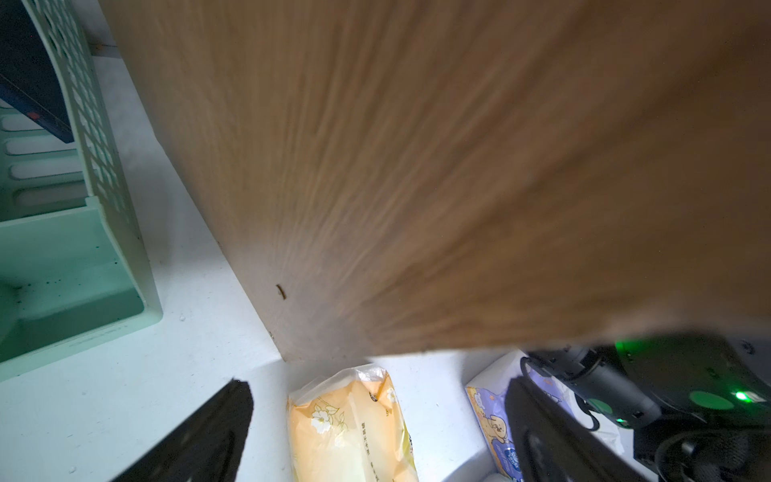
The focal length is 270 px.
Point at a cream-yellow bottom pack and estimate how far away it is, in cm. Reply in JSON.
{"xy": [349, 437], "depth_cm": 22.7}
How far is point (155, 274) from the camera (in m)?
0.25
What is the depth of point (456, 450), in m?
0.30
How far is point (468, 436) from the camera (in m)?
0.31
